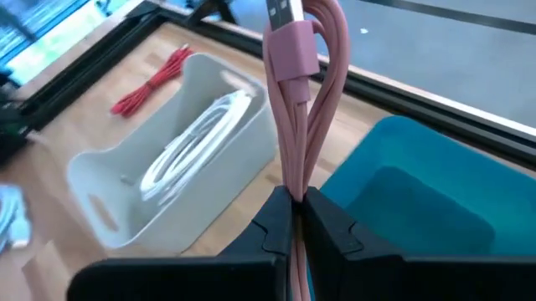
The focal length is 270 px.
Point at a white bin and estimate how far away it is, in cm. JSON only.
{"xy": [164, 234], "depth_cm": 23.8}
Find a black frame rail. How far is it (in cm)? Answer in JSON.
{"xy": [490, 136], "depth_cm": 24.5}
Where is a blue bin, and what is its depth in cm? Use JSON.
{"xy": [445, 201], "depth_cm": 23.3}
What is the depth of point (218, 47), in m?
0.447
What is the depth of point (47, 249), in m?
0.332
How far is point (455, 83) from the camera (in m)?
1.294
